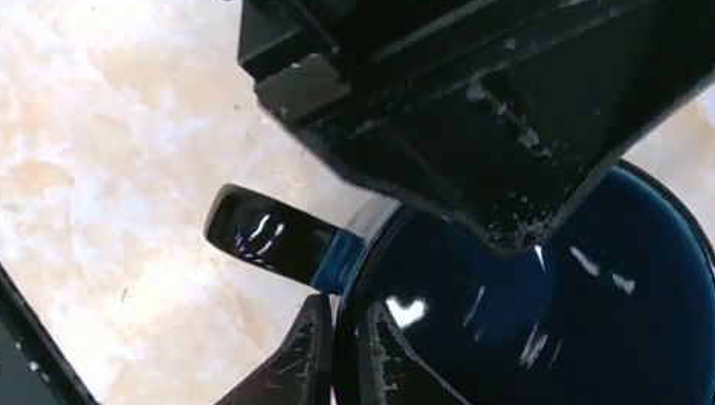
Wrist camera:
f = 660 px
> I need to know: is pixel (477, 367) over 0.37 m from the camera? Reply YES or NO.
NO
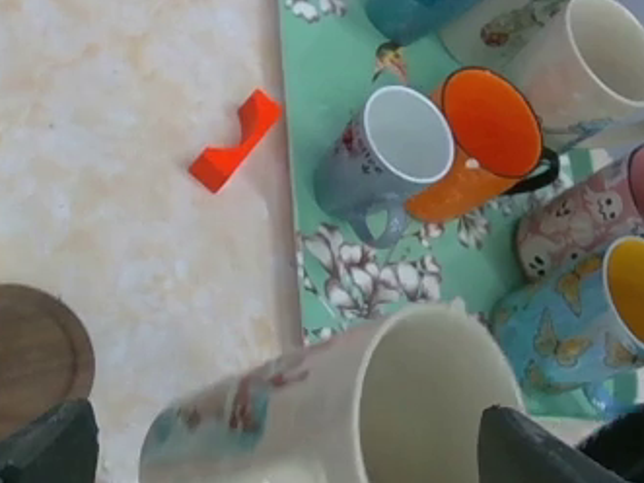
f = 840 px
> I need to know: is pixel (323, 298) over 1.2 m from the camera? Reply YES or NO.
NO
